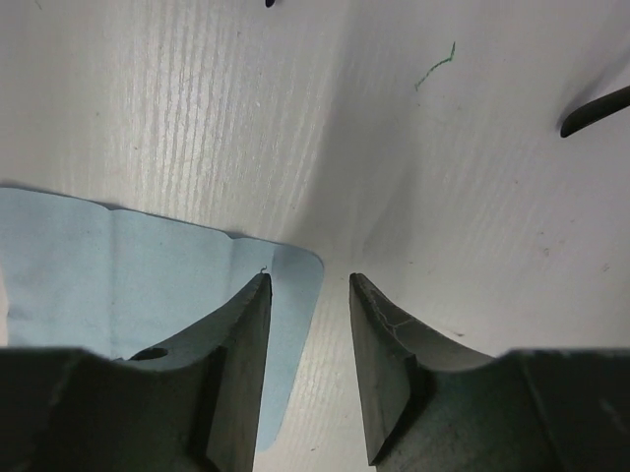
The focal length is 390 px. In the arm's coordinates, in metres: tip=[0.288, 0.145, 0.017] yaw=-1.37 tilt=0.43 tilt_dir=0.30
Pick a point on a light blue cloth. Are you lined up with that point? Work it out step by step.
Light blue cloth: at (105, 280)
Going straight down, the gripper lands at: (311, 269)
Error right in the picture ≈ -0.089 m
Error up in the picture ≈ -0.008 m
Picture right, in the arm's axes = (cos(yaw), sin(yaw)) = (cos(-1.37), sin(-1.37)) = (0.199, -0.980)
Picture up, in the arm's axes = (-sin(yaw), cos(yaw)) = (0.980, 0.199)
Move = error right × picture right + error up × picture up = -0.089 × (0.199, -0.980) + (-0.008) × (0.980, 0.199) = (-0.026, 0.086) m
Target = tip + move = (0.288, 0.145) + (-0.026, 0.086) = (0.262, 0.231) m
Distance to move = √((-0.026)² + 0.086²) = 0.090 m
Lined up (within 0.02 m)? 0.090 ≥ 0.02, so no
